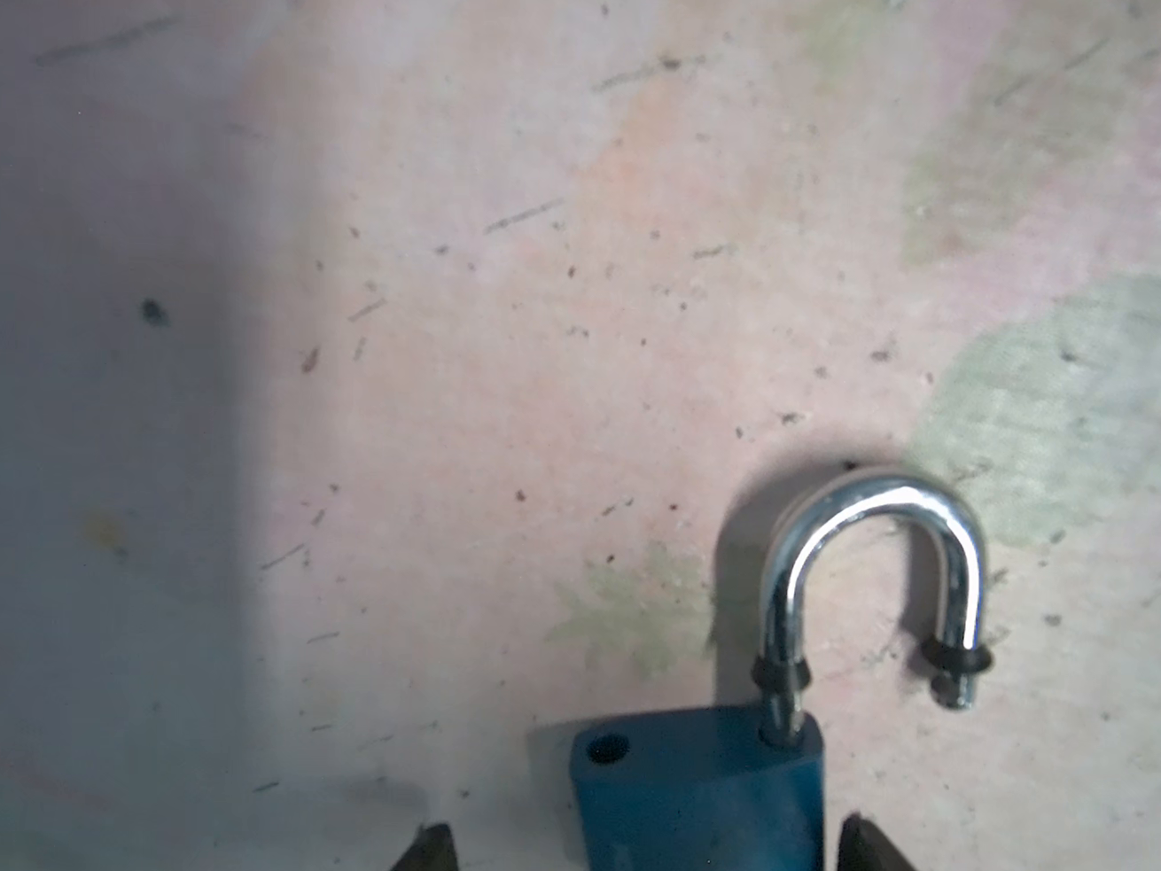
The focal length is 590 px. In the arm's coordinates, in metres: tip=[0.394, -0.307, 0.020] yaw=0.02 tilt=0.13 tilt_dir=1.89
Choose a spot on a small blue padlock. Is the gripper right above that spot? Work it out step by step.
Small blue padlock: at (699, 785)
Spot straight below the gripper: (639, 851)
Error right in the image ~ 0.008 m
Error up in the image ~ 0.017 m
Image right, in the arm's axes = (cos(yaw), sin(yaw)) = (cos(0.02), sin(0.02)) = (1.000, 0.020)
Image up, in the arm's axes = (-sin(yaw), cos(yaw)) = (-0.020, 1.000)
Move = error right * image right + error up * image up = 0.008 * (1.000, 0.020) + 0.017 * (-0.020, 1.000) = (0.008, 0.017) m
Goal = tip + move = (0.394, -0.307) + (0.008, 0.017) = (0.402, -0.290) m
Length of the move = sqrt(0.008**2 + 0.017**2) = 0.019 m
Lined up (within 0.02 m)? 0.019 < 0.02, so yes
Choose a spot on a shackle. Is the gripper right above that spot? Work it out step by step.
Shackle: at (876, 490)
Spot straight below the gripper: (639, 851)
Error right in the image ~ 0.032 m
Error up in the image ~ 0.054 m
Image right, in the arm's axes = (cos(yaw), sin(yaw)) = (cos(0.02), sin(0.02)) = (1.000, 0.020)
Image up, in the arm's axes = (-sin(yaw), cos(yaw)) = (-0.020, 1.000)
Move = error right * image right + error up * image up = 0.032 * (1.000, 0.020) + 0.054 * (-0.020, 1.000) = (0.031, 0.055) m
Goal = tip + move = (0.394, -0.307) + (0.031, 0.055) = (0.425, -0.252) m
Length of the move = sqrt(0.031**2 + 0.055**2) = 0.063 m
Lined up (within 0.02 m)? 0.063 >= 0.02, so no
